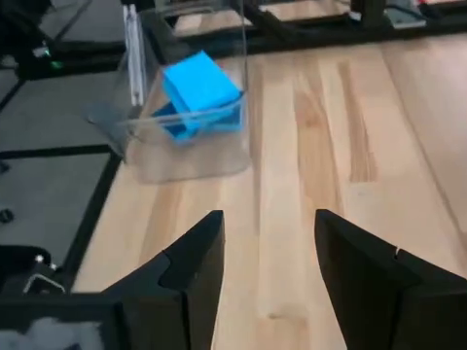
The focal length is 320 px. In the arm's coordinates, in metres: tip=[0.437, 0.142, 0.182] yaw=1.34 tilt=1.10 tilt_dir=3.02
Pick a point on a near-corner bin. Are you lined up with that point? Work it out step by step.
Near-corner bin: pixel (219, 155)
Spot straight below the gripper: below the picture
Offset right in the picture ≈ -0.083 m
Offset up in the picture ≈ 0.222 m
Picture right, in the arm's axes = (cos(yaw), sin(yaw)) = (cos(1.34), sin(1.34)) = (0.229, 0.973)
Picture up, in the arm's axes = (-sin(yaw), cos(yaw)) = (-0.973, 0.229)
Move = offset right × picture right + offset up × picture up = -0.083 × (0.229, 0.973) + 0.222 × (-0.973, 0.229) = (-0.235, -0.030) m
Target = tip + move = (0.437, 0.142) + (-0.235, -0.030) = (0.202, 0.112) m
Length of the move = √((-0.235)² + (-0.030)²) = 0.237 m
Lined up (within 0.02 m)? 0.237 ≥ 0.02, so no
